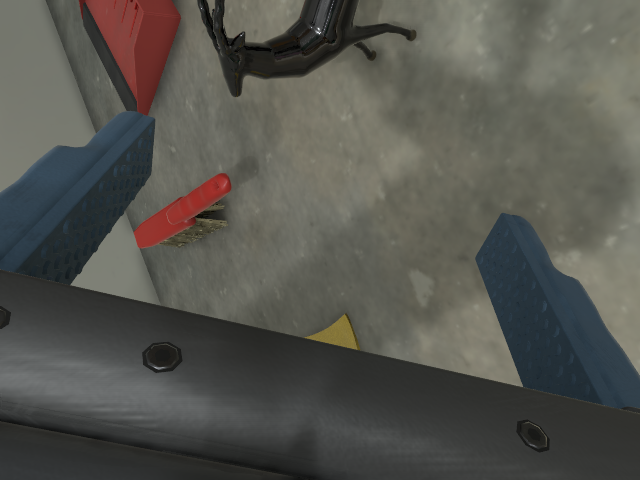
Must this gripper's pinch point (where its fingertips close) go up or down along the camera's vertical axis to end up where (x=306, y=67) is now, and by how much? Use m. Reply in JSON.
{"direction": "up", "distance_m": 0.096}

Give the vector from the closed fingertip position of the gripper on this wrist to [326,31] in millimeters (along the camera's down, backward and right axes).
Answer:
(-116, -146, 2)

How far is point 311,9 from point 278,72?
0.04m

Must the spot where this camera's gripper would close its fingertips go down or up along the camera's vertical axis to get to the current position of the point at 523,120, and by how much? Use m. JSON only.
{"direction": "up", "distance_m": 0.063}

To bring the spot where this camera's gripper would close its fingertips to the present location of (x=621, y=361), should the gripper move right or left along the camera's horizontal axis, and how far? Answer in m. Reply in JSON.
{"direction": "right", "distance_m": 0.064}

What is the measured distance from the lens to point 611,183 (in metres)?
0.28

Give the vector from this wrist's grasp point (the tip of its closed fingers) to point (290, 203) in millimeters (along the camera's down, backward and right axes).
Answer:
(-23, -346, -34)

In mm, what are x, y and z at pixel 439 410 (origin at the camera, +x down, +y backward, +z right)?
(23, -64, 16)

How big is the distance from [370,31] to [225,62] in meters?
0.11

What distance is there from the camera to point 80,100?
85.5 cm

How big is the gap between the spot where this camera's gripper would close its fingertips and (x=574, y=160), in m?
0.21

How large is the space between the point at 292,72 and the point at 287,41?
19mm

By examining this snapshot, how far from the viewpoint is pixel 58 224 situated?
0.09 m

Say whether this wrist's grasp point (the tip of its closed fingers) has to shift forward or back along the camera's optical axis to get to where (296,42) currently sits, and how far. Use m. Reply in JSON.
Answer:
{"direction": "forward", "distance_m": 0.145}

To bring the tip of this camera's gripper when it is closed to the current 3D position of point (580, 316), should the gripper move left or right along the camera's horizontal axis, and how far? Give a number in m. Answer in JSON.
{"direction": "right", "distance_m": 0.061}

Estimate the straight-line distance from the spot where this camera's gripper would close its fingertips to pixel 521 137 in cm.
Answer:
21.4

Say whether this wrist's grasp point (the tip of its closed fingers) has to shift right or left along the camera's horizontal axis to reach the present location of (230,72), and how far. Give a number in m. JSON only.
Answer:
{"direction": "left", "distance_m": 0.056}

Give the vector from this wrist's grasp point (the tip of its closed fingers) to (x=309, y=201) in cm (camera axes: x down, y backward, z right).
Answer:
(-2.4, -32.4, -1.3)

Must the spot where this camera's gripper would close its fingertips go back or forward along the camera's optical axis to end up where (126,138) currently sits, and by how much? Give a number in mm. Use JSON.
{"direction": "back", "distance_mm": 27}

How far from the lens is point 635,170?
0.27 m
